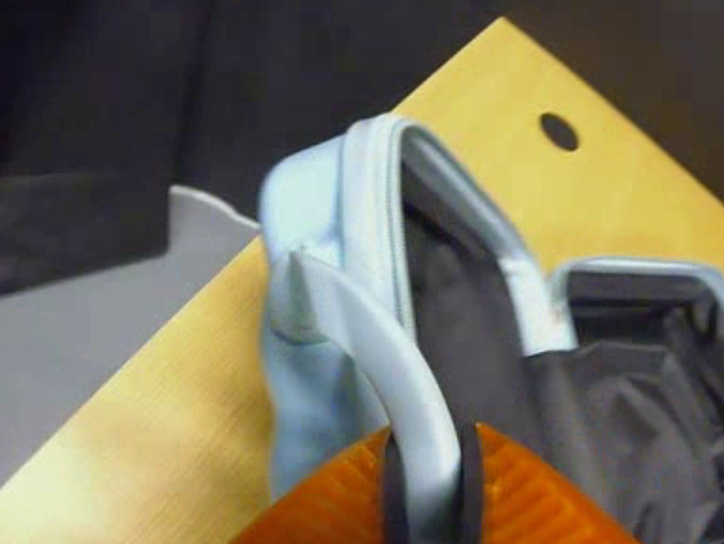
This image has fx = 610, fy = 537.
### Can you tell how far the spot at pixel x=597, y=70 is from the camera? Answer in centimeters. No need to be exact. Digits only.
66

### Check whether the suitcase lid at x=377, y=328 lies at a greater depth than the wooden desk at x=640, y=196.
no

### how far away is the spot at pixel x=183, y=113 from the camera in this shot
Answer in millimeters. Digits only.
1006

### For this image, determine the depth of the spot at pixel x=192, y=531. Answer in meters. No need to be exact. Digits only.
0.27

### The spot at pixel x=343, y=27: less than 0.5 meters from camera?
no

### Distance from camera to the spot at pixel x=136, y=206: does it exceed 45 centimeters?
yes

